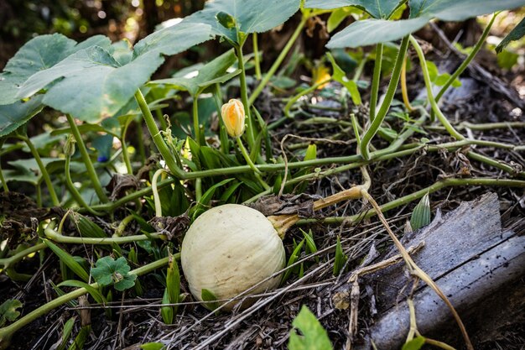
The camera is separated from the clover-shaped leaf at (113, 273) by 35 in.
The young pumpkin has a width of 6 in.
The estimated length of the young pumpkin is 12 in.
